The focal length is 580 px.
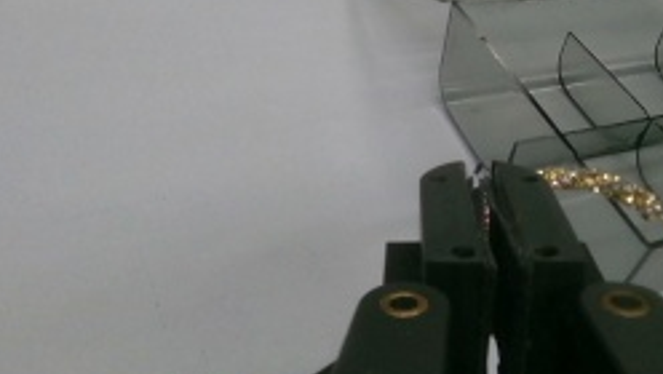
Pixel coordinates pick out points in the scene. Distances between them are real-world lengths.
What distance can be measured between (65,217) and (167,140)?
0.044m

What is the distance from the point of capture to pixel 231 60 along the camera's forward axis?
0.254 meters

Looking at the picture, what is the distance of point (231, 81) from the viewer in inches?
9.65

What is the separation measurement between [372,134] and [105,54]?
11.5 cm

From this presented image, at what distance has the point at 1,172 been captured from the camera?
20.6cm

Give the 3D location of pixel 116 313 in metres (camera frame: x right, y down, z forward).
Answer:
(-0.059, 0.035, 0.172)

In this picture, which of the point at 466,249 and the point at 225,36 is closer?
the point at 466,249

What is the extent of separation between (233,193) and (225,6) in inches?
4.70

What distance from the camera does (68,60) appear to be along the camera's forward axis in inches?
9.79

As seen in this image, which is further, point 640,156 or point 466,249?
point 640,156

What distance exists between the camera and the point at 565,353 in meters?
0.075

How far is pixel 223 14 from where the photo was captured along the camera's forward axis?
0.913ft

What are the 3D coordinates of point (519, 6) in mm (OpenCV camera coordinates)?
(75, -72, 223)

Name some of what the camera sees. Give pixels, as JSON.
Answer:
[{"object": "gold chain", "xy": [637, 204]}]

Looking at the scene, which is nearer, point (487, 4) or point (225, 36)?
point (487, 4)

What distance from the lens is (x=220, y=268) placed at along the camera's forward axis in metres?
0.183

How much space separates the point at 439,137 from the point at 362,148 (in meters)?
0.032

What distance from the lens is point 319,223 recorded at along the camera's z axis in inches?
7.74
